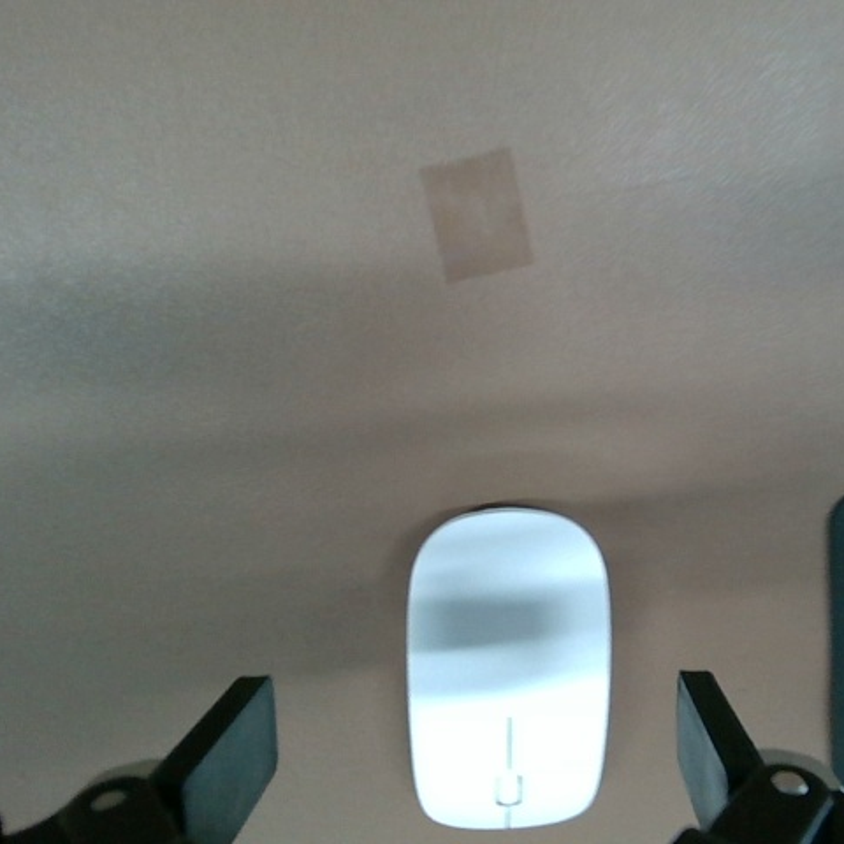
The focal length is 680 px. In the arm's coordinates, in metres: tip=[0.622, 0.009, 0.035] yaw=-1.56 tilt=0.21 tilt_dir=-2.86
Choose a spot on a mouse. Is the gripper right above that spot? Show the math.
Mouse: pixel (510, 589)
Where the gripper would land: (479, 610)
Error right in the image ≈ 0.009 m
Error up in the image ≈ 0.006 m
Image right, in the arm's axes = (cos(yaw), sin(yaw)) = (cos(-1.56), sin(-1.56)) = (0.011, -1.000)
Image up, in the arm's axes = (-sin(yaw), cos(yaw)) = (1.000, 0.011)
Move = error right * image right + error up * image up = 0.009 * (0.011, -1.000) + 0.006 * (1.000, 0.011) = (0.006, -0.009) m
Goal = tip + move = (0.622, 0.009) + (0.006, -0.009) = (0.628, 0.000) m
Length of the move = sqrt(0.006^2 + (-0.009)^2) = 0.011 m
Lined up (within 0.02 m)? 0.011 < 0.02, so yes
